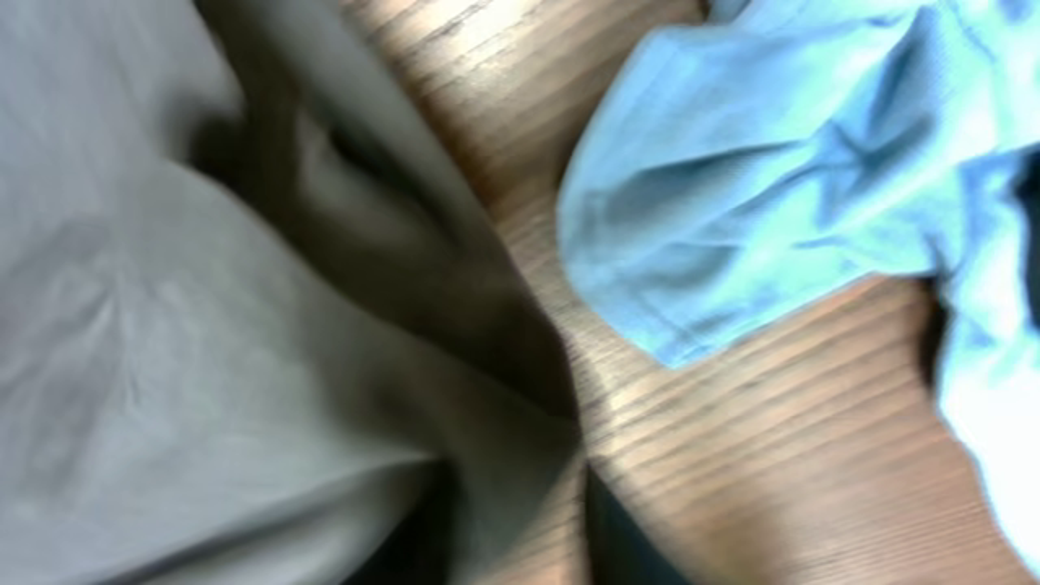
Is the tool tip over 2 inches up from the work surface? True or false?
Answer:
true
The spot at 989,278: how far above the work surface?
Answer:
around 1.0 inches
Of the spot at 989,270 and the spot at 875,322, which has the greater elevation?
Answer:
the spot at 989,270
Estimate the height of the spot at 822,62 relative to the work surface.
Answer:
around 1.3 inches
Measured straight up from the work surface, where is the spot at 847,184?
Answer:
around 0.8 inches
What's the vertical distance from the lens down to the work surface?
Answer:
around 6.6 inches
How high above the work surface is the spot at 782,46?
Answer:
around 1.2 inches
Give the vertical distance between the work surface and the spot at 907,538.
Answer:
around 0.0 inches
